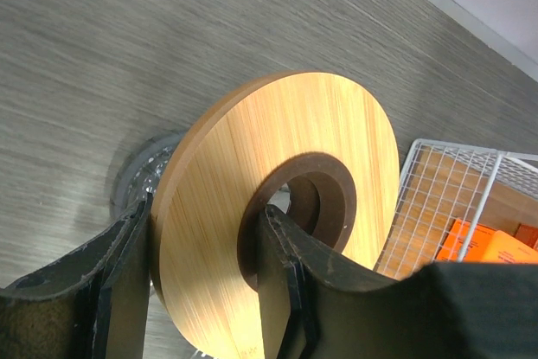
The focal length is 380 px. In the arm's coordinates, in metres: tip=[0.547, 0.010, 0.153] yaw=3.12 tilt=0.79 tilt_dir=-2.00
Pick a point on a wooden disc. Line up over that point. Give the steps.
Wooden disc: at (298, 112)
Going straight down, the gripper lands at: (205, 206)
Error right in the picture ≈ 0.025 m
Error up in the picture ≈ 0.038 m
Picture right, in the arm's axes = (cos(yaw), sin(yaw)) = (cos(3.12), sin(3.12)) = (-1.000, 0.022)
Picture up, in the arm's axes = (-sin(yaw), cos(yaw)) = (-0.022, -1.000)
Move = error right × picture right + error up × picture up = 0.025 × (-1.000, 0.022) + 0.038 × (-0.022, -1.000) = (-0.026, -0.037) m
New position = tip + move = (0.547, 0.010) + (-0.026, -0.037) = (0.521, -0.027) m
Distance to move = √((-0.026)² + (-0.037)²) = 0.045 m
Lined up before the move (within 0.02 m)? 0.045 ≥ 0.02, so no
